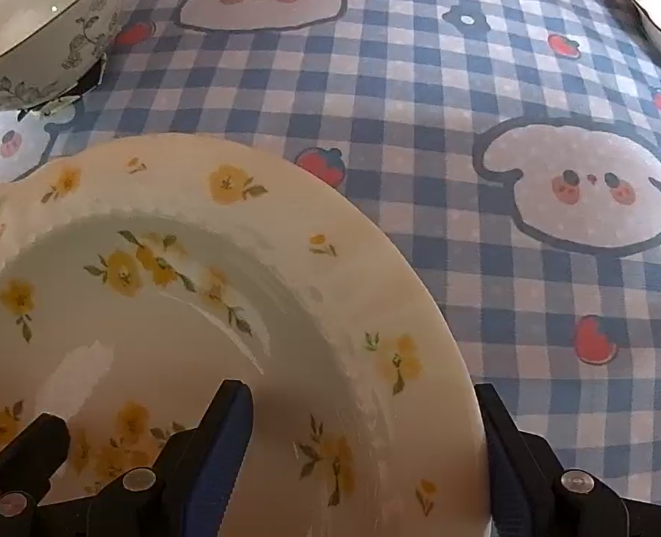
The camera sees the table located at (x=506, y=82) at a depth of 218 millimeters.
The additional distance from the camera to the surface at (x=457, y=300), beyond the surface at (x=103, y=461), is 49 millimeters.
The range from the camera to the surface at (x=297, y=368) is 115 millimeters.
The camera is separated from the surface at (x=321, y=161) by 197 millimeters.
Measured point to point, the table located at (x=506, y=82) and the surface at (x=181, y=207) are 187 millimeters apart.
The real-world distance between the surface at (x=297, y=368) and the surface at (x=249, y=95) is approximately 150 millimeters.
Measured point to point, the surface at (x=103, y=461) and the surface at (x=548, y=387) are 169 millimeters apart.
